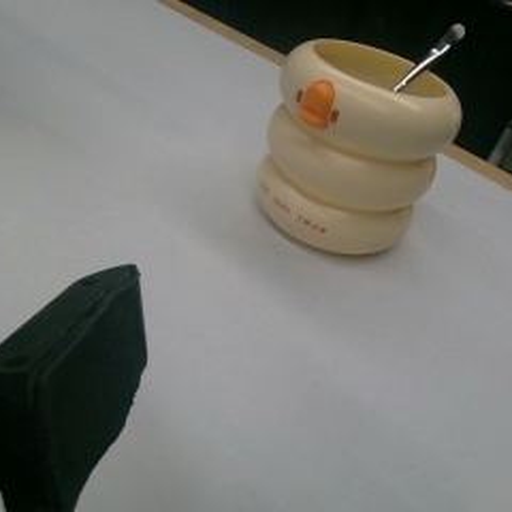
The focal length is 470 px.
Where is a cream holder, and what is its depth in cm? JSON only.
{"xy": [357, 133], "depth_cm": 22.5}
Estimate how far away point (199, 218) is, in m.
0.27
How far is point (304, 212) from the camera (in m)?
0.26
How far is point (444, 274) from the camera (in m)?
0.30
